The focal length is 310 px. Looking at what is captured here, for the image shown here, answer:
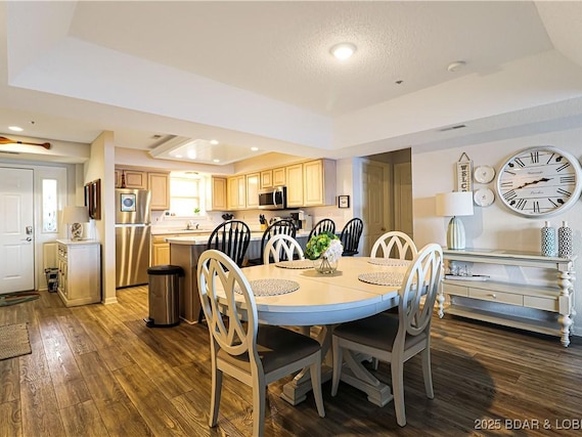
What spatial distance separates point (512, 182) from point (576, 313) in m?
1.40

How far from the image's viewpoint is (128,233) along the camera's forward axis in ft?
17.0

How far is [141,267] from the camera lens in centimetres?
532

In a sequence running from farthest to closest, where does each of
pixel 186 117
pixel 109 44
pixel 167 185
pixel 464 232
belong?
1. pixel 167 185
2. pixel 464 232
3. pixel 186 117
4. pixel 109 44

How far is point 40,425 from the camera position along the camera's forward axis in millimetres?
1771

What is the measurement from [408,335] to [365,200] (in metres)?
3.52

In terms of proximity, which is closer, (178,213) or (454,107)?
(454,107)

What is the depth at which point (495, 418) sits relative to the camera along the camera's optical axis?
5.77ft

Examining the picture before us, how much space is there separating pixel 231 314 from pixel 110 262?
3620 mm

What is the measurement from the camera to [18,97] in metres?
2.35

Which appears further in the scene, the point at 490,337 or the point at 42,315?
the point at 42,315

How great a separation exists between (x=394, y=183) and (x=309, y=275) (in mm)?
4247

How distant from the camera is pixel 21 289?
16.3ft

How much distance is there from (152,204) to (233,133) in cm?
335

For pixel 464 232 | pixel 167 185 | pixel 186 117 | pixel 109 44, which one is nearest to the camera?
pixel 109 44

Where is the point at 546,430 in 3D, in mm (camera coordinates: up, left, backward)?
(-1158, -1399, -1665)

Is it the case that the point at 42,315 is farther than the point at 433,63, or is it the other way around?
the point at 42,315

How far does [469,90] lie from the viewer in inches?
115

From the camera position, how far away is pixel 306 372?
6.71 ft

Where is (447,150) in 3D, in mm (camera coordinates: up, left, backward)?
(837, -1941, -3784)

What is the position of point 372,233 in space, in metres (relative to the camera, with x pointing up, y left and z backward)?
(-0.27, -1.41, -5.28)

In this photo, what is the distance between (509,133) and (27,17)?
4.15 m

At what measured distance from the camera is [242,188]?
21.9 ft
